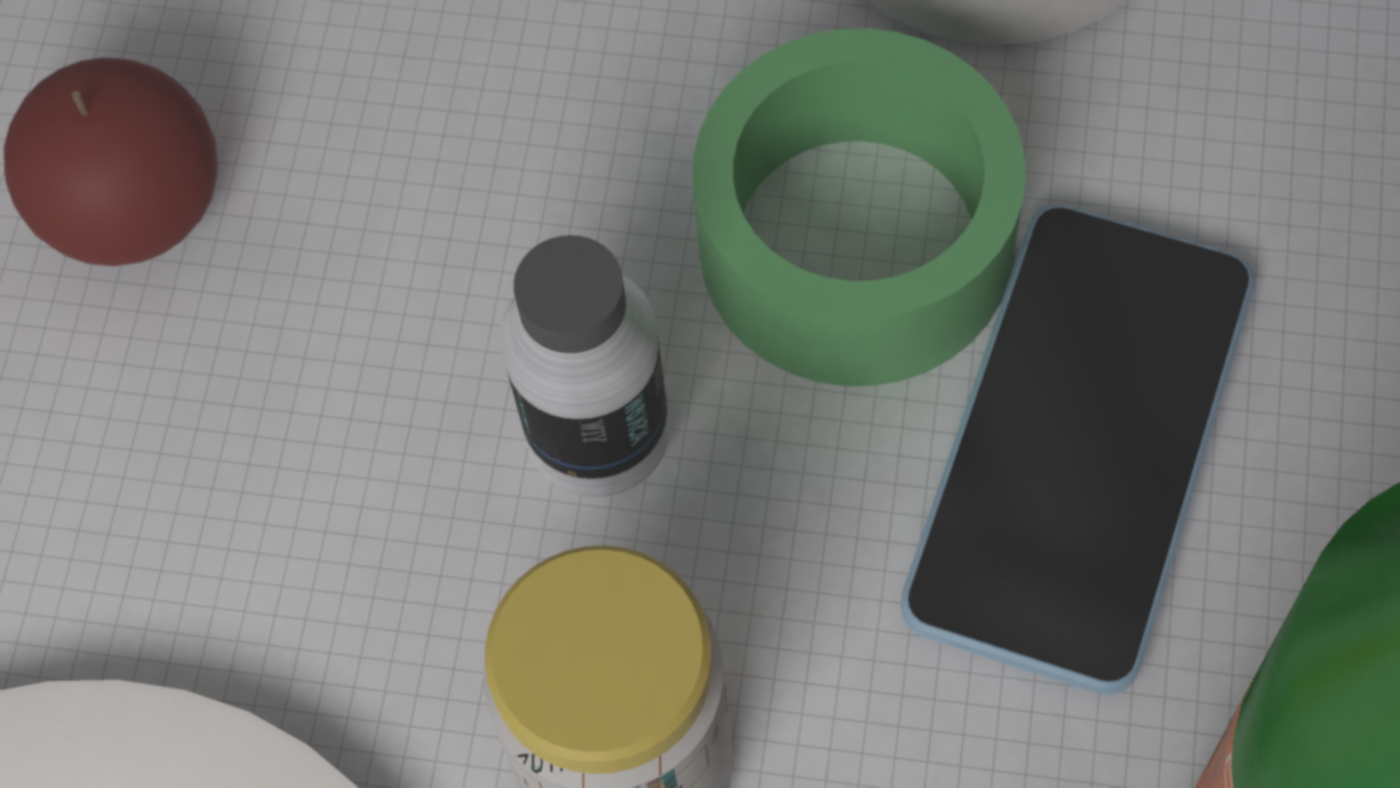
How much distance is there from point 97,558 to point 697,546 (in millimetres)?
184

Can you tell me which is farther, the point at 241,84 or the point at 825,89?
the point at 241,84

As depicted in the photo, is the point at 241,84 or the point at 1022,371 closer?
the point at 1022,371

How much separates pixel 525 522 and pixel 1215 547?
0.209m

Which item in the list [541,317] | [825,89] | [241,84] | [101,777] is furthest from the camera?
[241,84]

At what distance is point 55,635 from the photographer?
2.387 feet

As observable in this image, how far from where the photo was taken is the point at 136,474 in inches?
29.47

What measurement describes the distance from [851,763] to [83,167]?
29.2cm

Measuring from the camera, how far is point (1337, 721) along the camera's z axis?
45.4 cm

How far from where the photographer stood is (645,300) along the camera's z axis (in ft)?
2.249

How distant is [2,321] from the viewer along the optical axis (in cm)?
77.3

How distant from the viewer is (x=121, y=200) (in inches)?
28.84

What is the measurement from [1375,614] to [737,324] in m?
0.329

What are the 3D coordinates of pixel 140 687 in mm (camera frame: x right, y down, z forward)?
(-163, 85, 701)

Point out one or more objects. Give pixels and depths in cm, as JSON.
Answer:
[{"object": "bottle", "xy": [585, 368], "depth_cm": 66.7}]

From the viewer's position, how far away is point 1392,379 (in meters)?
0.743

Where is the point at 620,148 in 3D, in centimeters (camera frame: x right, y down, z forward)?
(-2.6, -8.0, 79.0)

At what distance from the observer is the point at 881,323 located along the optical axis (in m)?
0.710
